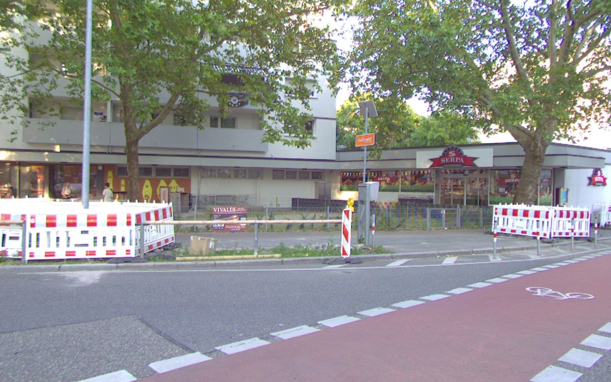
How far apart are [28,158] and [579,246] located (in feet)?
83.7

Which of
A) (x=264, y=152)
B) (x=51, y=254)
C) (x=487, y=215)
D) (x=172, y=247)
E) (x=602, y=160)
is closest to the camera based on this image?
(x=51, y=254)

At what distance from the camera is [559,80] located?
17172 millimetres

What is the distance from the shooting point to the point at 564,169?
91.6ft

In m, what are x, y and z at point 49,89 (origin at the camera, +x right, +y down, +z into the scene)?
(-15.21, -5.82, 24.91)

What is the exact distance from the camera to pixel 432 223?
18.6 m

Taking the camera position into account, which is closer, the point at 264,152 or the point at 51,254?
the point at 51,254

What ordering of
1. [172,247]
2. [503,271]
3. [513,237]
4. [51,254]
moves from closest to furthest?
1. [51,254]
2. [503,271]
3. [172,247]
4. [513,237]

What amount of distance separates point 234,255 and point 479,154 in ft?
65.9

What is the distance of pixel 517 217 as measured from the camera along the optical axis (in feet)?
60.1

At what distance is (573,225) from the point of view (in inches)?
654

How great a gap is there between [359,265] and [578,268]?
445cm

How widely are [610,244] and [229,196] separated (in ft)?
66.8

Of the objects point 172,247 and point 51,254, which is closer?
point 51,254

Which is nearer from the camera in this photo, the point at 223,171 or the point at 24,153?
the point at 24,153

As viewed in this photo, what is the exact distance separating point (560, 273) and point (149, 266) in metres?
7.88

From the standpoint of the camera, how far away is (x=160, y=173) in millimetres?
28238

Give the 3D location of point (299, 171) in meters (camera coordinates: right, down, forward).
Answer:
(-0.52, -1.34, 32.06)

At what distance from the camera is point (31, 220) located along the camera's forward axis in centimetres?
835

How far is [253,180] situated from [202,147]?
415 cm

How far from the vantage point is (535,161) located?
22686mm

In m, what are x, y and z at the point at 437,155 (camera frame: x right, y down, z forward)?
(7.70, -2.02, 27.26)

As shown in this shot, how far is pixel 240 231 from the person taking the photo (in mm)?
14989
